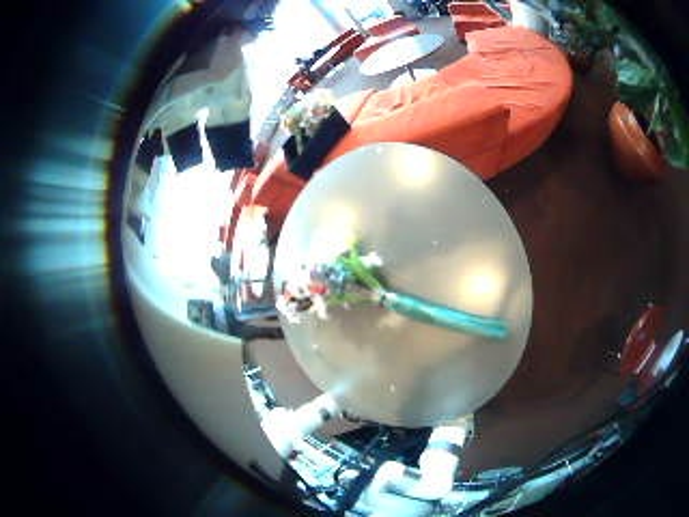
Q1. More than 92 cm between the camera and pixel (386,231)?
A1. No

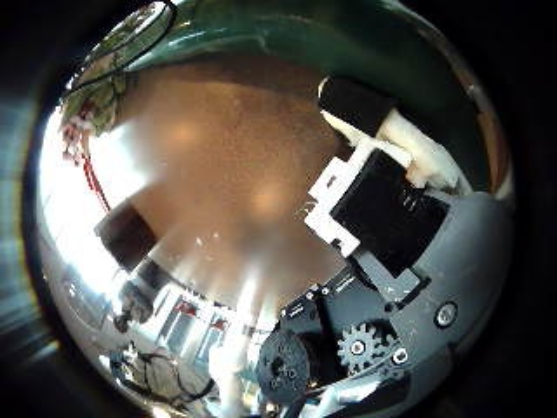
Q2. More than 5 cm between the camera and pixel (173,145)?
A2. Yes

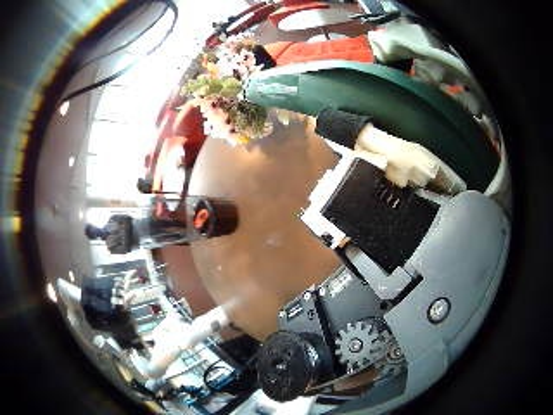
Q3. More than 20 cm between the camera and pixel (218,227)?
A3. Yes

